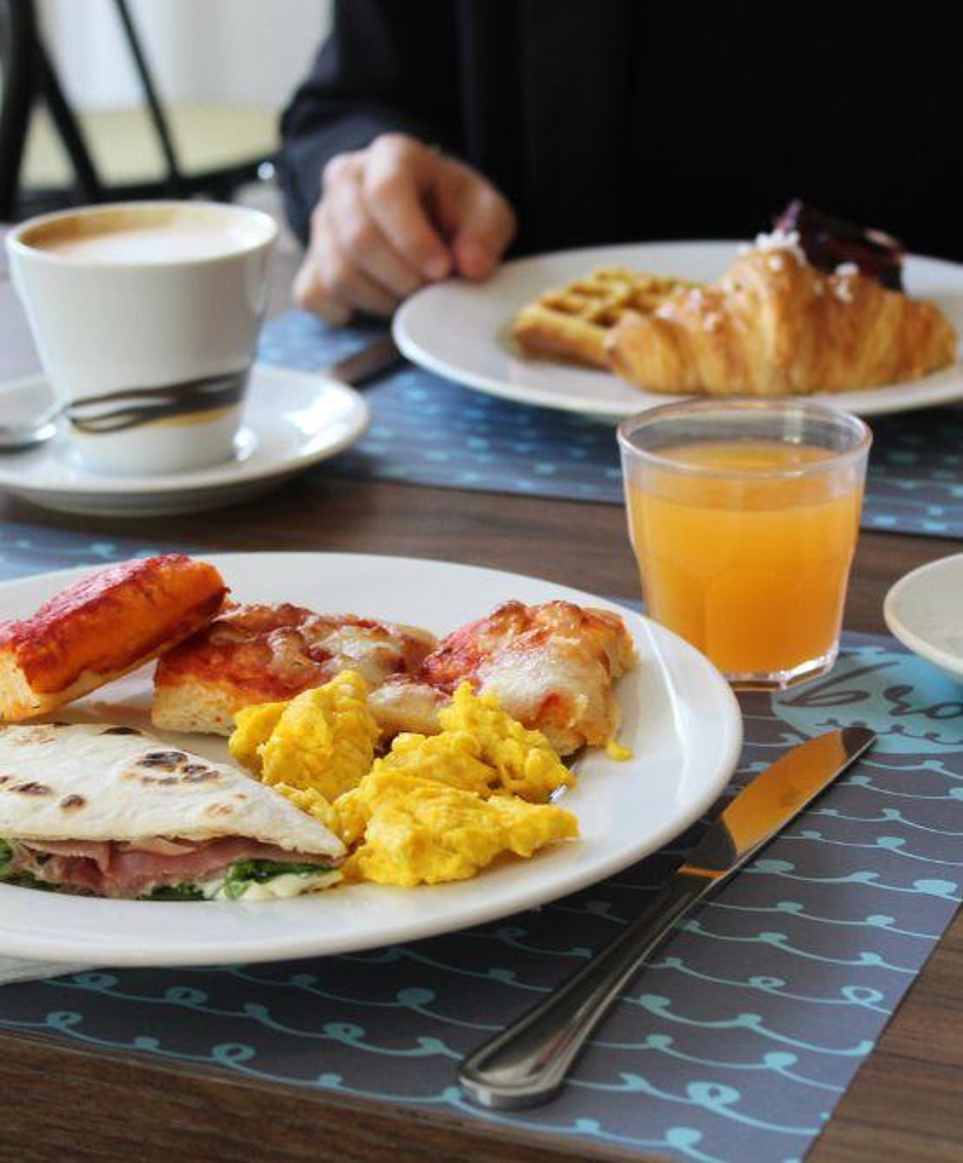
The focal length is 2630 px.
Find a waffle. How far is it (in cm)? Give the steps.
Location: (589, 313)
Endpoints: (519, 342), (696, 283)
Apparent size = √((696 − 519)² + (342 − 283)²) = 187 px
Real size ≈ 8.6 cm
Distance = focal length × real size / apparent size = 2630 × 8.6 / 187 = 121.0 cm
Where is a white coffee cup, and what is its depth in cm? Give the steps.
Location: (146, 327)
Endpoints: (132, 202), (160, 473)
Apparent size = √((160 − 132)² + (473 − 202)²) = 272 px
Real size ≈ 10.7 cm
Distance = focal length × real size / apparent size = 2630 × 10.7 / 272 = 103.5 cm
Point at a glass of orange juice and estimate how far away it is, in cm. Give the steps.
Location: (748, 528)
Endpoints: (720, 403), (779, 688)
Apparent size = √((779 − 720)² + (688 − 403)²) = 291 px
Real size ≈ 9.5 cm
Distance = focal length × real size / apparent size = 2630 × 9.5 / 291 = 85.9 cm
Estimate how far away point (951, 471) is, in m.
1.06
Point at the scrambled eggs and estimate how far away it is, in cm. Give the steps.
Location: (410, 781)
Endpoints: (229, 743), (576, 823)
Apparent size = √((576 − 229)² + (823 − 743)²) = 356 px
Real size ≈ 9.8 cm
Distance = focal length × real size / apparent size = 2630 × 9.8 / 356 = 72.4 cm
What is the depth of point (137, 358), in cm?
102.5
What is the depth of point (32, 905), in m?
0.67
